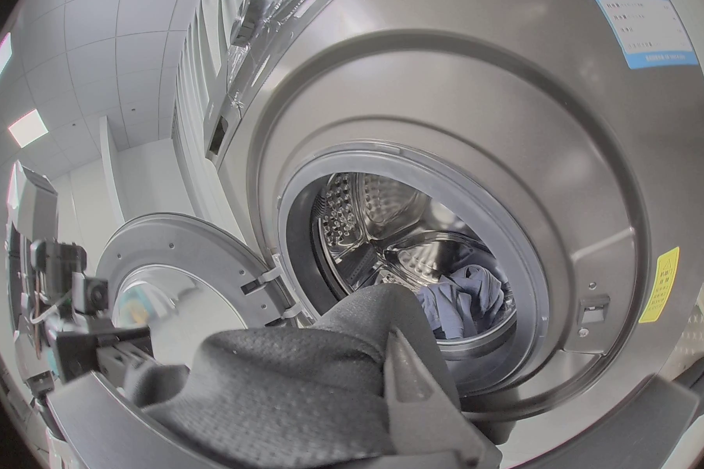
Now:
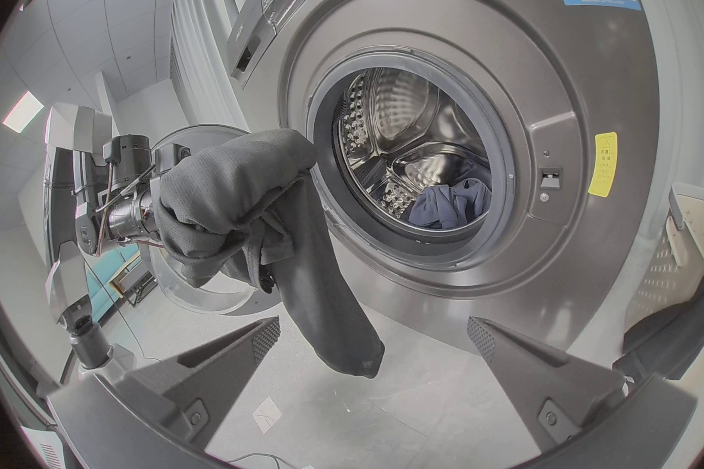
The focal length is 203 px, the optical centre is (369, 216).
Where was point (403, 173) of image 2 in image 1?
[395, 260]
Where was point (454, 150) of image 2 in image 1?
[451, 236]
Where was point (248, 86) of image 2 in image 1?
[221, 172]
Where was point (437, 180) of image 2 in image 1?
[433, 265]
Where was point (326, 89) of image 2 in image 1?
[295, 192]
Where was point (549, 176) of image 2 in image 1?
[591, 309]
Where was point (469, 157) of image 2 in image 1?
[467, 242]
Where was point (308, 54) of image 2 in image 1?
[275, 145]
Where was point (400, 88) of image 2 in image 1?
hidden
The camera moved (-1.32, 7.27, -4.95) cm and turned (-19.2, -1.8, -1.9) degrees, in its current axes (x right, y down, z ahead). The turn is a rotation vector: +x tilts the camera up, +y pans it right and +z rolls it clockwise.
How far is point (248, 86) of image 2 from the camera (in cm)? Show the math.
Same point in image 1: (221, 172)
Lens distortion: too large to triangulate
Depth ≈ 33.7 cm
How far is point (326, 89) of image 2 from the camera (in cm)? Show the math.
Same point in image 1: (295, 192)
Lens distortion: too large to triangulate
Depth ≈ 23.8 cm
